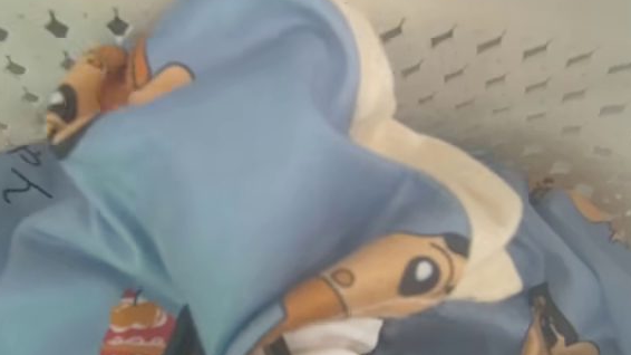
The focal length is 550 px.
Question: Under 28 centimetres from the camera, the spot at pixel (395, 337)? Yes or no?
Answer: yes

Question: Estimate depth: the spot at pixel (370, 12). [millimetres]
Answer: 115 millimetres

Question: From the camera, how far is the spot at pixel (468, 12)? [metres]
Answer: 0.120 metres

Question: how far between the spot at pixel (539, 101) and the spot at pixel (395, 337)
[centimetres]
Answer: 7.5 centimetres

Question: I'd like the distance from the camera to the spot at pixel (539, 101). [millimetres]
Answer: 152 millimetres

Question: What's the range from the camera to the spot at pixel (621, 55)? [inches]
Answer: 5.3 inches

